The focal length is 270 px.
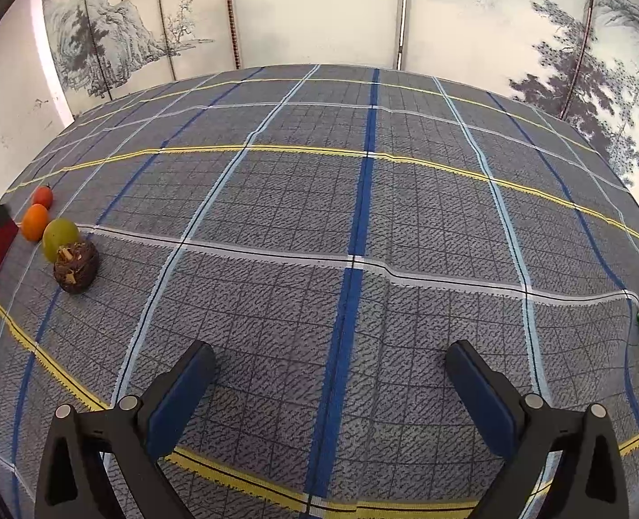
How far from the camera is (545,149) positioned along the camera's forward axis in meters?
0.235

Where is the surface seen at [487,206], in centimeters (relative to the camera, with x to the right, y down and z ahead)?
(11.8, -3.8, 16.5)

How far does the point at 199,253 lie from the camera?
14.8 cm

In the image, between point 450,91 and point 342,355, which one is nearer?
point 342,355

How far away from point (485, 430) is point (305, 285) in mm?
101

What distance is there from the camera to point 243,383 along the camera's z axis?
10.4 centimetres

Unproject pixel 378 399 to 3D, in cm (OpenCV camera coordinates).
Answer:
(2.3, 5.6, 9.8)

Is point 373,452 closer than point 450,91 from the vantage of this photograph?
Yes

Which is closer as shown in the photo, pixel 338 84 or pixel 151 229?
pixel 151 229

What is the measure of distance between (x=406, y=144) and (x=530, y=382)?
201 millimetres

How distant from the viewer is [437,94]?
312 millimetres

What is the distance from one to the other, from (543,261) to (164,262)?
0.238 metres

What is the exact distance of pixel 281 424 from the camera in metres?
0.094

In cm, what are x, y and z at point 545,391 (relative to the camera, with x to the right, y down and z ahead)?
(11.0, 6.5, 8.7)

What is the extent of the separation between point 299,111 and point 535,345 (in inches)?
11.43

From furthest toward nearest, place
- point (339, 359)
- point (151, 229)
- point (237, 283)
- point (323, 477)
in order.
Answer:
point (151, 229) → point (237, 283) → point (339, 359) → point (323, 477)

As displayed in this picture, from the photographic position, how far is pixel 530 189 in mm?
179

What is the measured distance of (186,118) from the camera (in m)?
0.284

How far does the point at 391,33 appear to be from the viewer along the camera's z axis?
0.536 metres

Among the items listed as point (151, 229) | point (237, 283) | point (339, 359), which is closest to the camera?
point (339, 359)

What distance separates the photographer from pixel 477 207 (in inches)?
6.45

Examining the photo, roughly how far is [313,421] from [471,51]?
32.30 inches

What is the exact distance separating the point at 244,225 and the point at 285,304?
61 millimetres
